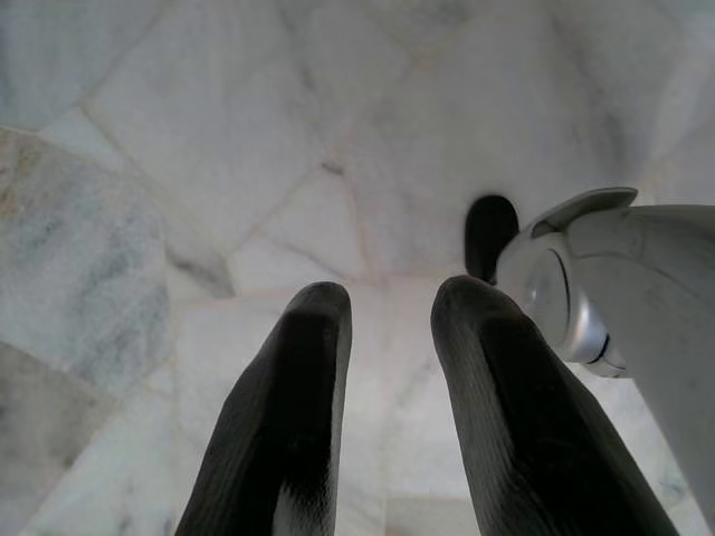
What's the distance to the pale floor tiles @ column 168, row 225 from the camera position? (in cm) 68.9
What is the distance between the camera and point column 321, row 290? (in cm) 9.5
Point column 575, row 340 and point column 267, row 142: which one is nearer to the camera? point column 575, row 340
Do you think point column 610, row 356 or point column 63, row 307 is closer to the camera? point column 610, row 356
